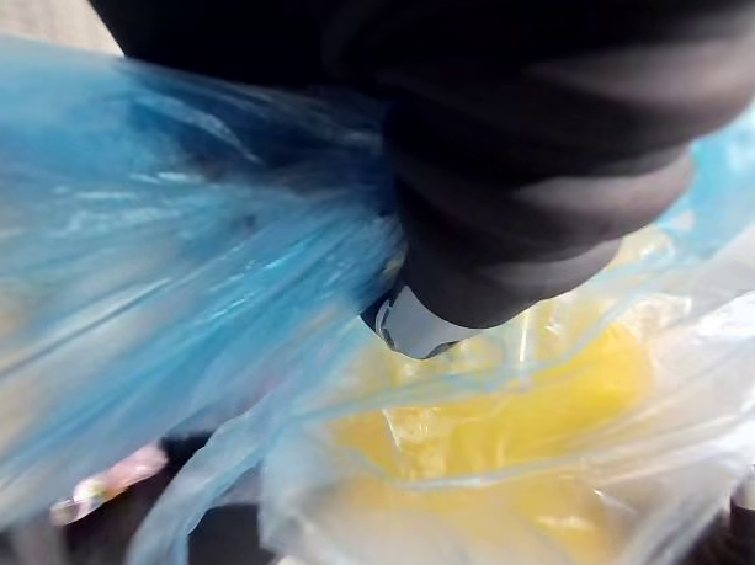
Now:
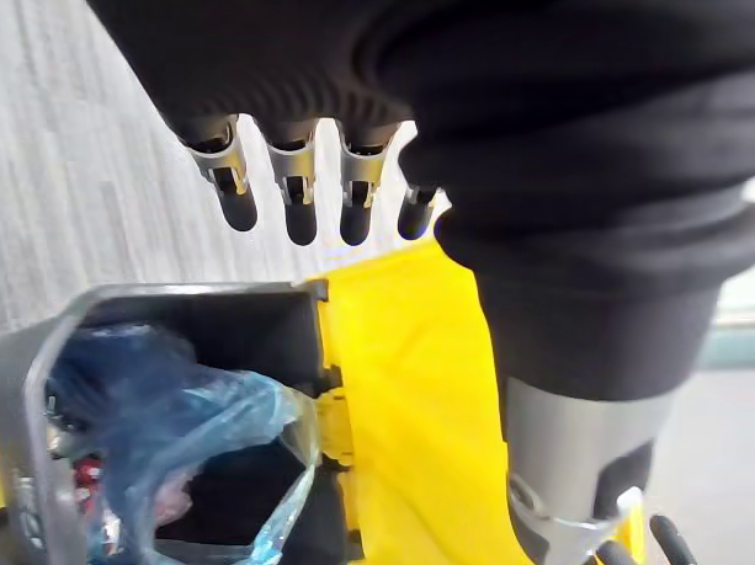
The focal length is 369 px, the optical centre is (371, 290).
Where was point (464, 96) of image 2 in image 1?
on the gripper
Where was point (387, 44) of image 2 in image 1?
on the gripper
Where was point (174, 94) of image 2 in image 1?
on the gripper
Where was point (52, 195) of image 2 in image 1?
out of view
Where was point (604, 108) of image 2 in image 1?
on the gripper
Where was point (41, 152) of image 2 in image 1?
out of view
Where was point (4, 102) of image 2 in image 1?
out of view
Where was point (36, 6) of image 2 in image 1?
out of view
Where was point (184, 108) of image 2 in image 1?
on the gripper
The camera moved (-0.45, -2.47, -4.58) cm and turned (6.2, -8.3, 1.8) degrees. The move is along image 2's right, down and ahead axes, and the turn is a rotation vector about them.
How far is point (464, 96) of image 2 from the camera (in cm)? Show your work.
Match in image 1: it moves with the camera, so can't triangulate
Depth ~ 5.5 cm
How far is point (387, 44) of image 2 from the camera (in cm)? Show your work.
Match in image 1: it moves with the camera, so can't triangulate
Depth ~ 5.6 cm
